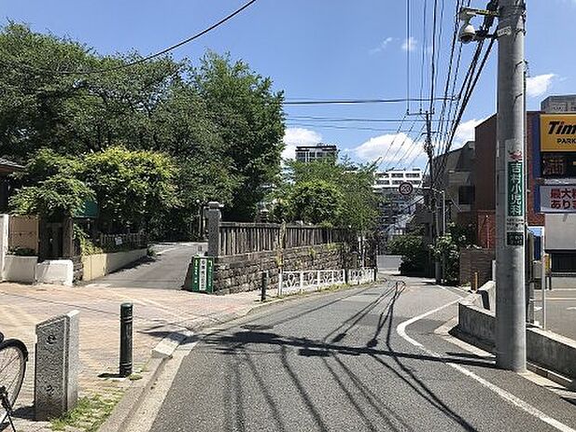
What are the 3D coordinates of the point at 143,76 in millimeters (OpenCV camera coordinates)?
(-9011, -8661, 35820)

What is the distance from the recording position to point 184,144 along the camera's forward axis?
37880mm

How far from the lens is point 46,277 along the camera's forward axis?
19928 mm

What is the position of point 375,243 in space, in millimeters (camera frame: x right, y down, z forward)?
(8191, 2615, 53681)

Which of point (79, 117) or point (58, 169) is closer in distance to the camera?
point (58, 169)

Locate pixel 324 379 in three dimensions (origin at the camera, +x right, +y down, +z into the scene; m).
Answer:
(0.49, 2.18, 7.69)

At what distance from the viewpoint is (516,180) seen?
899 cm

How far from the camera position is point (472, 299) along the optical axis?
48.9ft

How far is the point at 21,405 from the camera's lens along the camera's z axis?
232 inches

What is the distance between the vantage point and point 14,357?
5326mm

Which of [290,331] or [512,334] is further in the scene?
[290,331]

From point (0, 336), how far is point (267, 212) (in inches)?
2135

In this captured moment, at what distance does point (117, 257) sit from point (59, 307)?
36.3 feet

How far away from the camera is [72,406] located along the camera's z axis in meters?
5.68

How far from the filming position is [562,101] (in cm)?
4008

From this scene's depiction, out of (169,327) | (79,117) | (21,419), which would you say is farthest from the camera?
(79,117)

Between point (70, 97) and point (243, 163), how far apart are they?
22.7 meters

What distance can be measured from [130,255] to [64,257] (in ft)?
22.1

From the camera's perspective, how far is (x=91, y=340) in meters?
10.0

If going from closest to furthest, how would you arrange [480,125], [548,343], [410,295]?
[548,343], [410,295], [480,125]

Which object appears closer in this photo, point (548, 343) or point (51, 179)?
point (548, 343)

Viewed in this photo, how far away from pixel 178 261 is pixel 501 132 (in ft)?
74.1

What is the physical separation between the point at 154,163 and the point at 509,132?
19.6 meters
